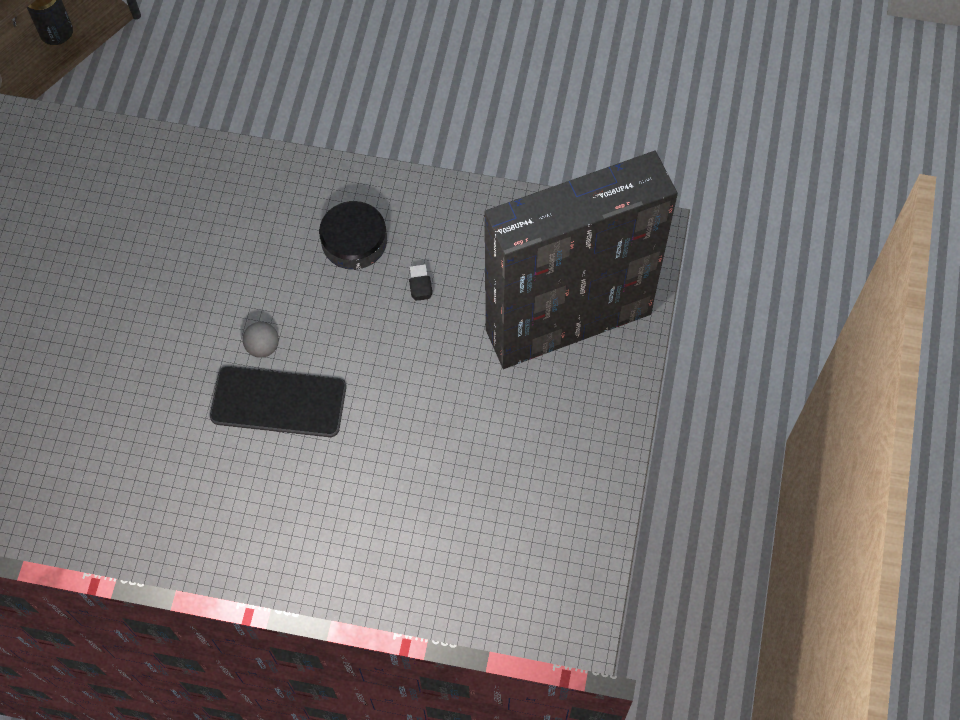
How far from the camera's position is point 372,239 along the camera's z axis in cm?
193.4

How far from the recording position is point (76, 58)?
297.2 centimetres

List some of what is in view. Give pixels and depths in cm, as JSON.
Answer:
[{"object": "ball", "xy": [260, 339], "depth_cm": 187.1}, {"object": "plug", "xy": [420, 283], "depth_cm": 193.1}]

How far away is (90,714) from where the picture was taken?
7.440 ft

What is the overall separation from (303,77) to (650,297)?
1313 millimetres

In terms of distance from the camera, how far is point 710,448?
265.6 centimetres

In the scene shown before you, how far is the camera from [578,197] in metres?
1.65

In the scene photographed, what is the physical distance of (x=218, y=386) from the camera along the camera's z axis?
1.88 m

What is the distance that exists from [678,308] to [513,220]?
117.7cm

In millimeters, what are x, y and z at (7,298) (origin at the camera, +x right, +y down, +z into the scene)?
(-601, -78, 1944)

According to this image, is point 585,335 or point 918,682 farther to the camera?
point 918,682

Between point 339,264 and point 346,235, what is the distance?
0.127 feet

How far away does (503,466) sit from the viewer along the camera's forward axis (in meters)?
1.85

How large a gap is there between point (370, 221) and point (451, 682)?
2.157 ft

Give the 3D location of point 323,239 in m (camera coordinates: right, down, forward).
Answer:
(-0.198, -0.152, 1.936)

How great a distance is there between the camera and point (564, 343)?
190.0 centimetres

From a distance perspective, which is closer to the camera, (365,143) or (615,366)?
(615,366)

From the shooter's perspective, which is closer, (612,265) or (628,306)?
(612,265)
